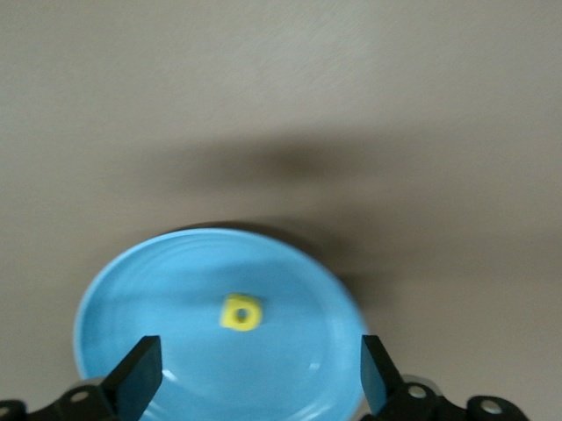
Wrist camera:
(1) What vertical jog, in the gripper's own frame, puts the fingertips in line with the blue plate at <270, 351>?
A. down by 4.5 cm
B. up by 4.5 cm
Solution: A.
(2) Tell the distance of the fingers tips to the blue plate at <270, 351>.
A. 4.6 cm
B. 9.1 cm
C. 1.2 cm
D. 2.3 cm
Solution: B.
